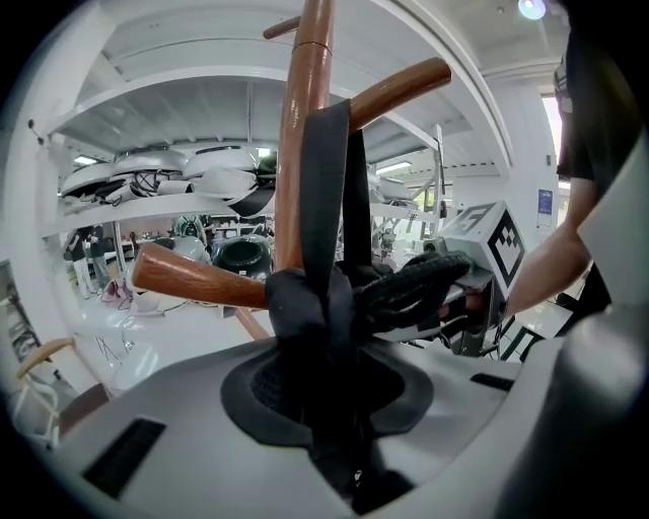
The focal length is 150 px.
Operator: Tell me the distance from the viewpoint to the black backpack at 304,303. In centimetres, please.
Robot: It's 8.3 centimetres away.
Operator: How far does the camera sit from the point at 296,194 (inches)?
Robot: About 3.5 inches from the camera.
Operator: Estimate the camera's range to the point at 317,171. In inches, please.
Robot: That's 3.2 inches.
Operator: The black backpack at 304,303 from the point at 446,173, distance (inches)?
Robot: ~184.1 inches
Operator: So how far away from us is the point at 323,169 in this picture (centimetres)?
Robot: Looks like 8.1 centimetres.
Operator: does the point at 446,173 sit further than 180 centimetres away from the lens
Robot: yes
